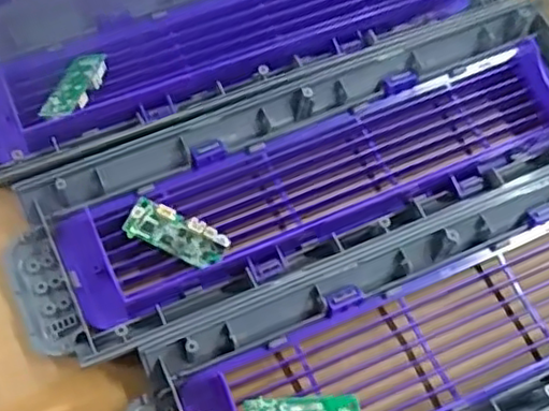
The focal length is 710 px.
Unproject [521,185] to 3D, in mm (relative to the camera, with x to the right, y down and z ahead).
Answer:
(105, -8, 324)

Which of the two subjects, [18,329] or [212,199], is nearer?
[18,329]

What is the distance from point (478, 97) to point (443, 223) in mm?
84

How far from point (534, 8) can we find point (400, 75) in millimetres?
77

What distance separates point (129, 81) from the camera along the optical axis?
332mm

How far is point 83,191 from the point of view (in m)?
0.30

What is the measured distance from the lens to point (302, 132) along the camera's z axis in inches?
13.16

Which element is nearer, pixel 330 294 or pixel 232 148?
pixel 330 294

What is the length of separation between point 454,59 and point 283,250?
0.14 m

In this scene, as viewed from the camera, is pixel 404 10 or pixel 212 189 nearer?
pixel 212 189

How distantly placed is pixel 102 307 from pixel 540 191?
19.6 centimetres

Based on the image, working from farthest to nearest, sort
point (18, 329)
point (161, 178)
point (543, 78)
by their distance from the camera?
point (543, 78), point (161, 178), point (18, 329)

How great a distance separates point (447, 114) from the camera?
35.6 cm

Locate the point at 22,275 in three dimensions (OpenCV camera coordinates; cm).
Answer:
(-10.8, 3.0, 29.1)

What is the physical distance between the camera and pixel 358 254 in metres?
0.30

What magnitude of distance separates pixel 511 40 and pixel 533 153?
63mm

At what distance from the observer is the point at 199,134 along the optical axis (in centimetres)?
31.6

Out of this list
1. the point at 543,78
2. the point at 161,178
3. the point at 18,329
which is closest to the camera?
the point at 18,329

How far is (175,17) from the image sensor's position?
0.35 m

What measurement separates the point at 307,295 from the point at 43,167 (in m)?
0.12

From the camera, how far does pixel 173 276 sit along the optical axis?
293 mm

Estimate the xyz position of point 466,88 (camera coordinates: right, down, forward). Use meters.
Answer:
(0.091, -0.056, 0.359)

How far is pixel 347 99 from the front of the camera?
1.125ft
